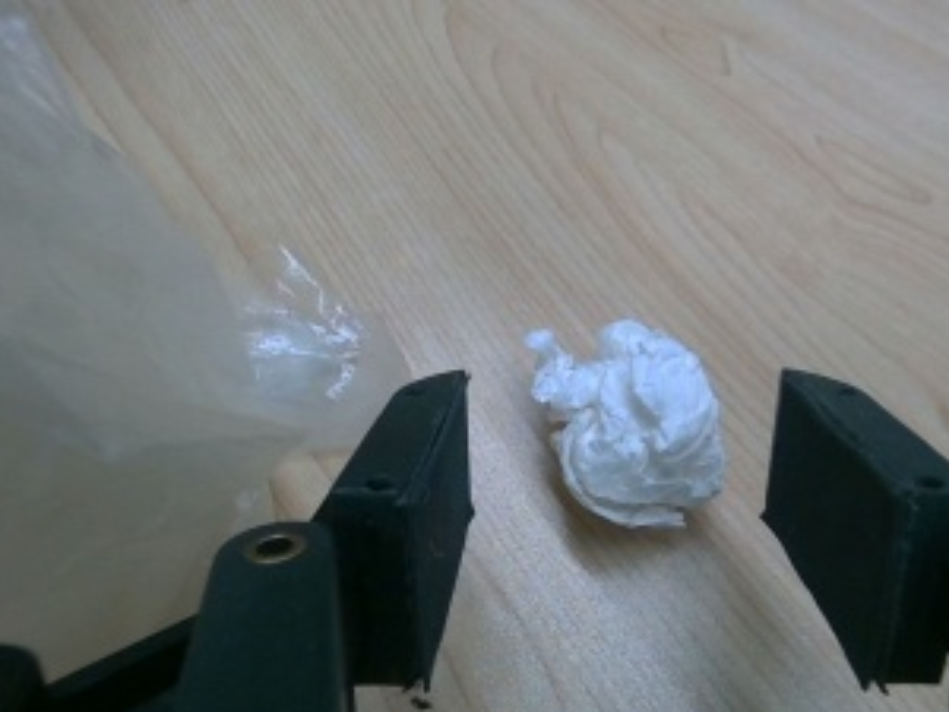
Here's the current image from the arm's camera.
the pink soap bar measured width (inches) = No pink soap bar in this image.
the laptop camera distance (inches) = Can't see any laptop.
